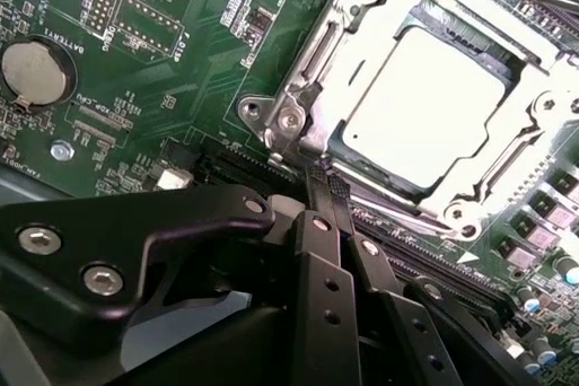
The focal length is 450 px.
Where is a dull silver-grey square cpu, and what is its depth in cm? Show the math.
Location: (438, 94)
Endpoints: (389, 171), (465, 55)
Span in the image = √((465 − 389)² + (171 − 55)²) = 139 px
Actual span ≈ 4.2 cm
Distance from the camera = focal length × actual span ÷ span in the image = 450 × 4.2 ÷ 139 = 13.6 cm
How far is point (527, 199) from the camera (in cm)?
16.5
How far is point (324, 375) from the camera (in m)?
0.070
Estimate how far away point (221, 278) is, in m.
0.111
